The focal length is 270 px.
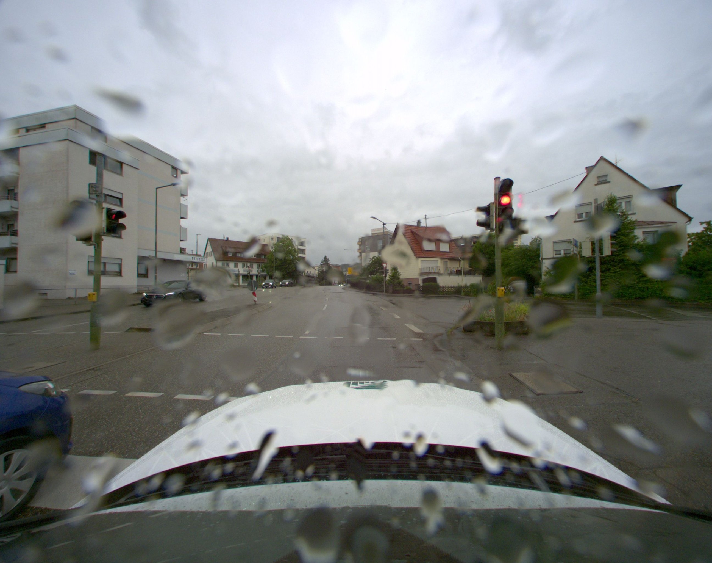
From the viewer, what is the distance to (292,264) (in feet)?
239

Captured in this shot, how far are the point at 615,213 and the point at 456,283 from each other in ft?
49.6

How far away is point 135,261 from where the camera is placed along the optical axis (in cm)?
2469

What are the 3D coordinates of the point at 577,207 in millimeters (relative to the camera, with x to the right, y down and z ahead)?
(17967, -5921, 22088)

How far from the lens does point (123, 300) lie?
19.4m

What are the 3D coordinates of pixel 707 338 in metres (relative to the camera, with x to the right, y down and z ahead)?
(7.32, 1.22, 5.63)

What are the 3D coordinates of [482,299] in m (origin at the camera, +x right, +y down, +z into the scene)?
(3.70, 0.59, 8.12)

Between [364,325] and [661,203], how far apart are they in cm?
2432

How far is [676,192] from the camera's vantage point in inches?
745

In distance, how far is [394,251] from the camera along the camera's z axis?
122ft

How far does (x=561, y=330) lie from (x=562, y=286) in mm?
16589

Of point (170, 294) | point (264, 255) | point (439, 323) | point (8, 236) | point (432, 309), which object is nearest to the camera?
point (439, 323)

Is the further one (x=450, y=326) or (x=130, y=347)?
(x=450, y=326)

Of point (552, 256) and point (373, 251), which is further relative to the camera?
point (373, 251)

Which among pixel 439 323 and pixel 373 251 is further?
pixel 373 251

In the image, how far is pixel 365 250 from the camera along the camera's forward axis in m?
65.1

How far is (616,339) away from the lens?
5757 millimetres

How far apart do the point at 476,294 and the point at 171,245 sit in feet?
111

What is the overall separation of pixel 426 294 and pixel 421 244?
9.81 metres

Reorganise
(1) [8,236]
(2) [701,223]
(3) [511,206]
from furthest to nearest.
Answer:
(2) [701,223], (1) [8,236], (3) [511,206]

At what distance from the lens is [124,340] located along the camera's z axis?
6571 mm

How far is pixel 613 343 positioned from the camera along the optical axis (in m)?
5.47

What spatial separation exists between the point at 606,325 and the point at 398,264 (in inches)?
1147
